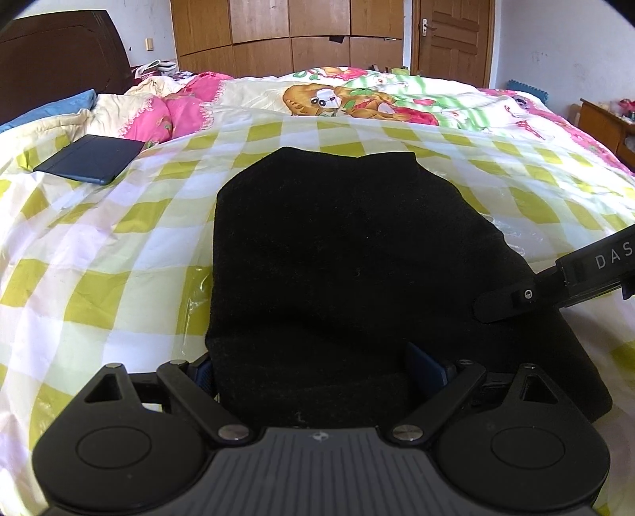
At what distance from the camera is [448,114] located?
0.536 meters

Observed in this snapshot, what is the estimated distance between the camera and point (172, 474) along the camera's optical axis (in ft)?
0.140

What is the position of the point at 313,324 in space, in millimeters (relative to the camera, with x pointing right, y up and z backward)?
(-3, -26, -148)

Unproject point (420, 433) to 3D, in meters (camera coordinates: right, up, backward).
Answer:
(0.023, -0.037, -0.059)

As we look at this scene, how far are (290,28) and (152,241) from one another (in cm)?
206.2

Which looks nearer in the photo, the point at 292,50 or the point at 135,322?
the point at 135,322

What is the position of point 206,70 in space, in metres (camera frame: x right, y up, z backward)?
(-0.813, 1.458, -1.669)

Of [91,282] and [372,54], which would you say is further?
[372,54]

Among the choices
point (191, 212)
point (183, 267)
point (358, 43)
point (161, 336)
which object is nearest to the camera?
point (161, 336)

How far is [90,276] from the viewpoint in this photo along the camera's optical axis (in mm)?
205

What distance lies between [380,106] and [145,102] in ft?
2.000

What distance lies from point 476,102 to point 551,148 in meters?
0.331

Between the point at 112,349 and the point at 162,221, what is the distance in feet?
0.476

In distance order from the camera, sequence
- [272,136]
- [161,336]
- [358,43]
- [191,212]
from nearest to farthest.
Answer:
[161,336], [191,212], [272,136], [358,43]

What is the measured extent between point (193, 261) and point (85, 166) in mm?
370

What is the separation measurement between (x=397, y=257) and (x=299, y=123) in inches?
14.86

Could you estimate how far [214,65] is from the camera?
1.650 m

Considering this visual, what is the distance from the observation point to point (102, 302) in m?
0.189

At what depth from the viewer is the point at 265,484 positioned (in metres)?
0.044

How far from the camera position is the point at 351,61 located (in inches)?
67.14

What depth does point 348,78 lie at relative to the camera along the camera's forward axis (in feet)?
2.762

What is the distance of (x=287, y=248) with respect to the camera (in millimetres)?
171

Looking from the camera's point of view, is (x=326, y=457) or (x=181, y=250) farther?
(x=181, y=250)
